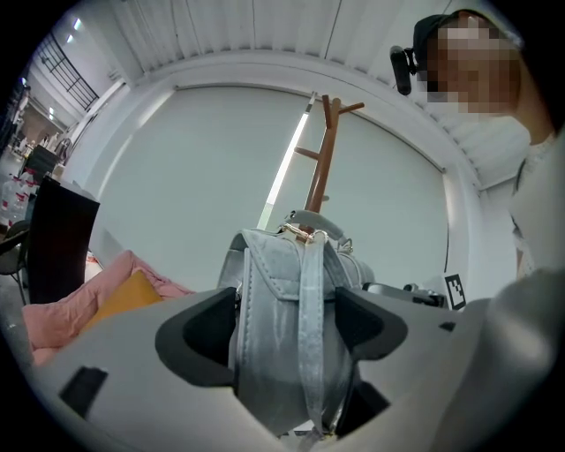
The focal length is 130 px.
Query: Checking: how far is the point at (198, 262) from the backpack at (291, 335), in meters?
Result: I'd say 0.732 meters.
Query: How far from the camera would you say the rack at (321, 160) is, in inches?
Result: I'd estimate 11.3 inches.
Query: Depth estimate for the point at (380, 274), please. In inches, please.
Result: It's about 27.3 inches away.
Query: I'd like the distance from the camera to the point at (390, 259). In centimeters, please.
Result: I'd estimate 71.7 centimeters.
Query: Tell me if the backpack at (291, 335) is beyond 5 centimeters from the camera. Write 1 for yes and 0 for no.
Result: 1
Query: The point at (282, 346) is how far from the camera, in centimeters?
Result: The point at (282, 346) sits about 7.6 centimeters away.
